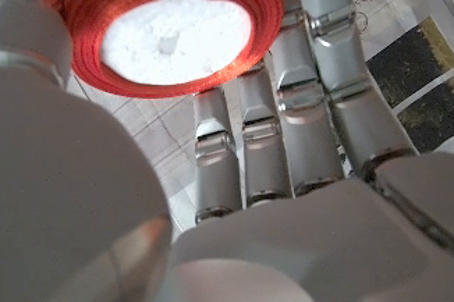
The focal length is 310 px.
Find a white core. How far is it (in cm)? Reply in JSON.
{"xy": [176, 38], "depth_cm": 10.1}
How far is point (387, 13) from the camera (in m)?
0.471
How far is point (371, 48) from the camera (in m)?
0.474
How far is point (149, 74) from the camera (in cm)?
11.3
